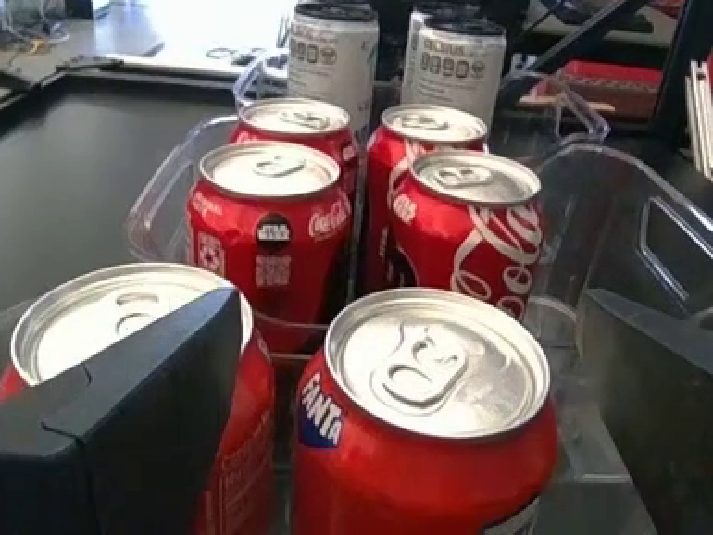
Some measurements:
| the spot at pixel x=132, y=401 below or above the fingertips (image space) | below |
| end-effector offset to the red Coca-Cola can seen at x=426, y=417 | right: 0.2 centimeters; down: 3.0 centimeters; forward: 0.7 centimeters |
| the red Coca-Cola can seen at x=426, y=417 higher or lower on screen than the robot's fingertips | lower |
